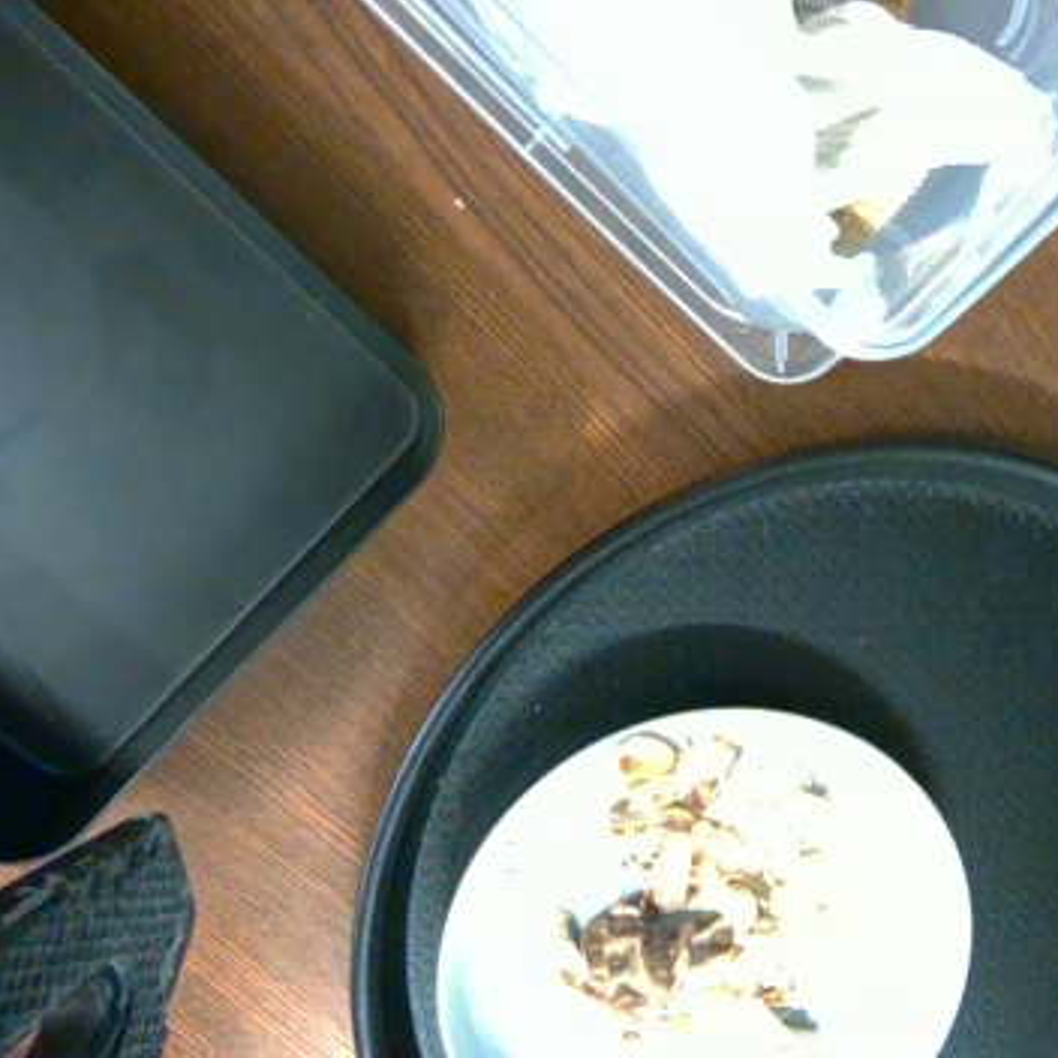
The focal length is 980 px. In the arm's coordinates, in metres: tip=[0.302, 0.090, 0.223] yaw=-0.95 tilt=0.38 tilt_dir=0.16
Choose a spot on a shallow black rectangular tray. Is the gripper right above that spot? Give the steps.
Shallow black rectangular tray: pixel (76, 428)
Going straight down, the gripper lands at: (544, 539)
Offset right in the picture: about -0.141 m
Offset up in the picture: about 0.035 m
Picture right, in the arm's axes = (cos(yaw), sin(yaw)) = (cos(-0.95), sin(-0.95)) = (0.582, -0.813)
Picture up, in the arm's axes = (-sin(yaw), cos(yaw)) = (0.813, 0.582)
Move = offset right * picture right + offset up * picture up = -0.141 * (0.582, -0.813) + 0.035 * (0.813, 0.582) = (-0.054, 0.135) m
Goal = tip + move = (0.302, 0.090) + (-0.054, 0.135) = (0.248, 0.225) m
Distance to move = sqrt((-0.054)^2 + 0.135^2) = 0.145 m
Lined up (within 0.02 m)? 0.145 >= 0.02, so no
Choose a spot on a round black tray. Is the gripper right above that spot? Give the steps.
Round black tray: pixel (918, 593)
Going straight down, the gripper lands at: (544, 539)
Offset right in the picture: about 0.130 m
Offset up in the picture: about -0.021 m
Picture right, in the arm's axes = (cos(yaw), sin(yaw)) = (cos(-0.95), sin(-0.95)) = (0.582, -0.813)
Picture up, in the arm's axes = (-sin(yaw), cos(yaw)) = (0.813, 0.582)
Move = offset right * picture right + offset up * picture up = 0.130 * (0.582, -0.813) + (-0.021) * (0.813, 0.582) = (0.059, -0.118) m
Goal = tip + move = (0.302, 0.090) + (0.059, -0.118) = (0.361, -0.028) m
Distance to move = sqrt(0.059^2 + (-0.118)^2) = 0.132 m
Lined up (within 0.02 m)? 0.132 >= 0.02, so no
